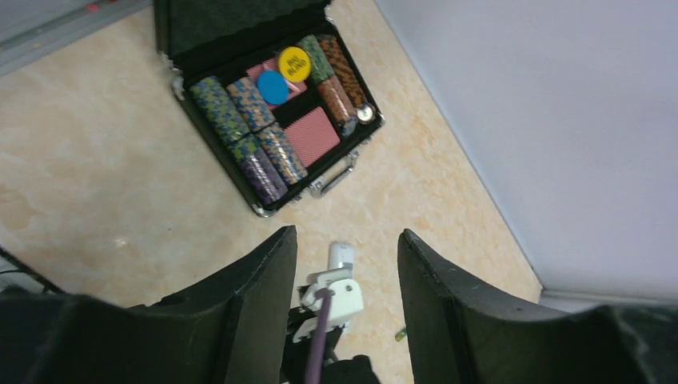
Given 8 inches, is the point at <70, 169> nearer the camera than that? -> No
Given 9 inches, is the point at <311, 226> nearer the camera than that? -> No
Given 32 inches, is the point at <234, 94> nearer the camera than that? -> Yes
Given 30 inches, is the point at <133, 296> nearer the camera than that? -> Yes
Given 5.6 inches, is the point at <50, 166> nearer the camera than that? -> No
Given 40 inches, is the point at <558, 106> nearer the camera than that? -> Yes
